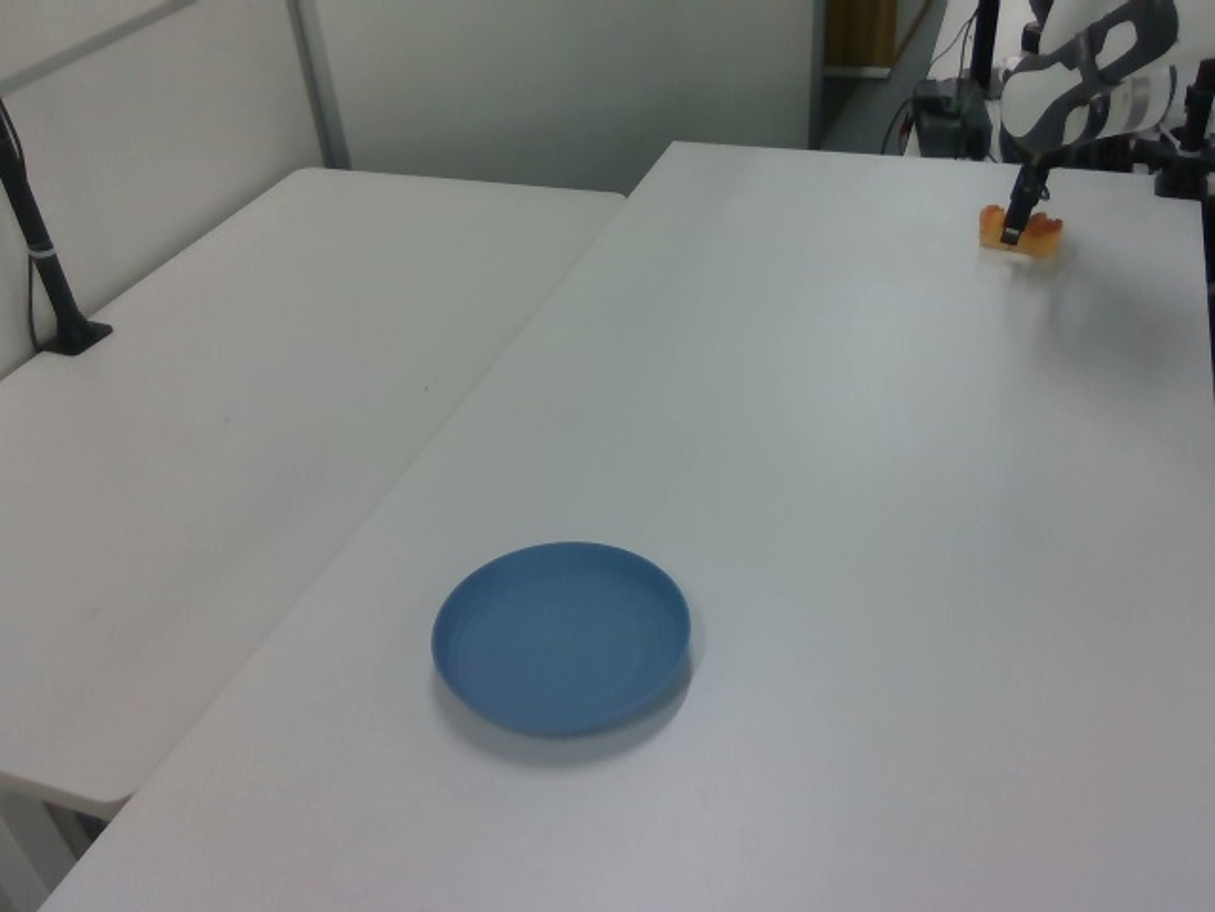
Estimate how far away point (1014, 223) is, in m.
1.456
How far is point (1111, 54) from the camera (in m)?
1.109
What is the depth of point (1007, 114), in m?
1.257
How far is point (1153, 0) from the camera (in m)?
1.057
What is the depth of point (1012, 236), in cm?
149.0
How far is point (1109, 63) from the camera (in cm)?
111.5
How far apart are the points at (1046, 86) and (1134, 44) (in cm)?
12.1
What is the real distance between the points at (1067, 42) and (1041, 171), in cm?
18.1
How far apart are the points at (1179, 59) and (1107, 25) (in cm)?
7.7
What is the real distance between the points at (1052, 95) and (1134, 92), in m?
0.100
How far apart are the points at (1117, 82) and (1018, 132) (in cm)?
13.4
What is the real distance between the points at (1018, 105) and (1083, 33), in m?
0.120
